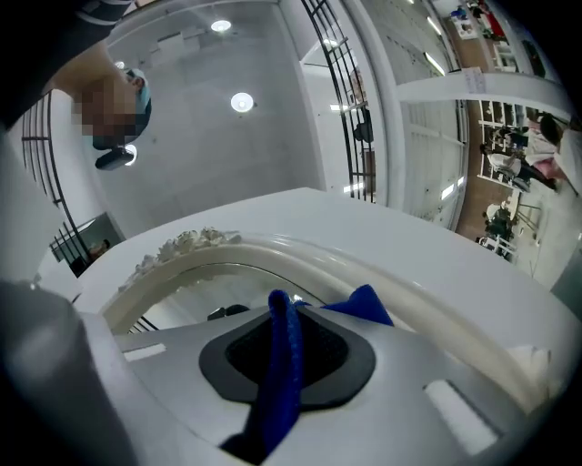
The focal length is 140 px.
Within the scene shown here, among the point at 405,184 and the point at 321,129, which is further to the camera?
the point at 321,129

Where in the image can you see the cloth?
[283,364]

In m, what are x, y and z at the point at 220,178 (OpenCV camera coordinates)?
(-1.801, -1.497, 3.178)

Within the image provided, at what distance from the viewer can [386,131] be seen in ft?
4.903

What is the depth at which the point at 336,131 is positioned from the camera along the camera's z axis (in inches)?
113.13

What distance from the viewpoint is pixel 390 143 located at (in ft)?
5.033

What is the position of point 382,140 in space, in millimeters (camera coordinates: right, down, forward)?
(1361, -1422, 1562)

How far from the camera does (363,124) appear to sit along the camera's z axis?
77.69 inches

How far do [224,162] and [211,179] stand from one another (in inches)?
21.60

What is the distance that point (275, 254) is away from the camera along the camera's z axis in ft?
0.521

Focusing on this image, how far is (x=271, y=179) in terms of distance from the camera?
12.124 ft

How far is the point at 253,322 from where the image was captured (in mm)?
75

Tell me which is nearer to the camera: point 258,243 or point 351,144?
point 258,243

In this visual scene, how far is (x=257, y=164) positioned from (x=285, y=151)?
33.78 inches

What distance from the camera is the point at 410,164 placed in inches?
61.75

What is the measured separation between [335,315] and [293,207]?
1.302 feet

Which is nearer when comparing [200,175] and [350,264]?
[350,264]

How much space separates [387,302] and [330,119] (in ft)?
13.740
